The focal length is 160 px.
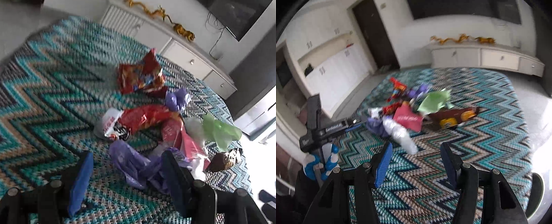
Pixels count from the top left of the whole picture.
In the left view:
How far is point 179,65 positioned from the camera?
1427 mm

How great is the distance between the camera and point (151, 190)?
6.29 inches

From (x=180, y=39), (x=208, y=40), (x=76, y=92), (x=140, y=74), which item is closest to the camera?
(x=76, y=92)

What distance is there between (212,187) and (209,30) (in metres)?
1.700

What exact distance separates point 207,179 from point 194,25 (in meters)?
1.601

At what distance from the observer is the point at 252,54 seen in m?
1.592

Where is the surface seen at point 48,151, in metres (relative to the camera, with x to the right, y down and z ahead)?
(-0.084, 0.037, 0.124)

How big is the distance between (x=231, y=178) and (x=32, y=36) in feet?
1.550

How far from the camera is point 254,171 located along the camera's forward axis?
1605mm

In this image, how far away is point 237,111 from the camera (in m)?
1.673

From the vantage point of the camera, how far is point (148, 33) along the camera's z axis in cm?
115.8

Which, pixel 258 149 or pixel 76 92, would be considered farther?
pixel 258 149

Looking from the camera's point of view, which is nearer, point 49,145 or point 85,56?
point 49,145

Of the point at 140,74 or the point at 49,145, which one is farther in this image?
the point at 140,74

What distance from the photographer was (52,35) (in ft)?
0.744

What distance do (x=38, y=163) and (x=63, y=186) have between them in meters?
0.066

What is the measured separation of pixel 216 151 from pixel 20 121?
0.332m

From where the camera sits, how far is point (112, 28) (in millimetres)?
1092

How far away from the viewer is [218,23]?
1.328 m

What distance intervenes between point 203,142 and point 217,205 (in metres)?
0.176

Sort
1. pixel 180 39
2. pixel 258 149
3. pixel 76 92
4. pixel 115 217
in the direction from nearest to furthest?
pixel 115 217 < pixel 76 92 < pixel 180 39 < pixel 258 149

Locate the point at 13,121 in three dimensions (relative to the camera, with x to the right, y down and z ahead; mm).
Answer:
(-123, 10, 117)

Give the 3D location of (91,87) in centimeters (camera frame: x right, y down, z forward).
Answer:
(-6.4, -3.4, 20.5)
